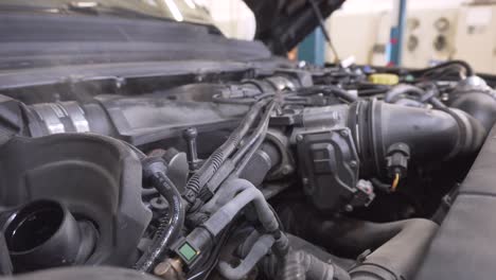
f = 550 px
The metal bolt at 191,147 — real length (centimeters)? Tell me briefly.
Around 5.5 cm, longest side.
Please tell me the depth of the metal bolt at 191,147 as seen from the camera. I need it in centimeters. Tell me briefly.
Somewhere near 69.6 cm.
